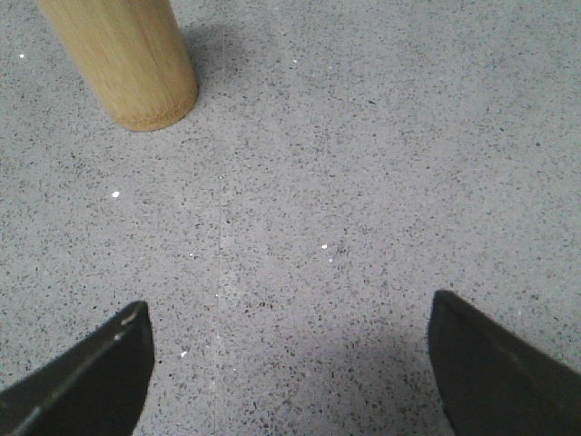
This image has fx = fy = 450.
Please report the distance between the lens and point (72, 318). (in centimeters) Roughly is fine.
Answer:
29
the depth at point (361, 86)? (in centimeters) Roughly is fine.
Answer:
37
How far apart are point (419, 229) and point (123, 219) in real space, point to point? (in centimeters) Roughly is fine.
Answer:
21
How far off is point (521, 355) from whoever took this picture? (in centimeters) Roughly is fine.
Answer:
8
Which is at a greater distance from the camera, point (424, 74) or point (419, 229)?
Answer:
point (424, 74)
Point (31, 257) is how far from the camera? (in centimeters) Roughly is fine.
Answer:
31
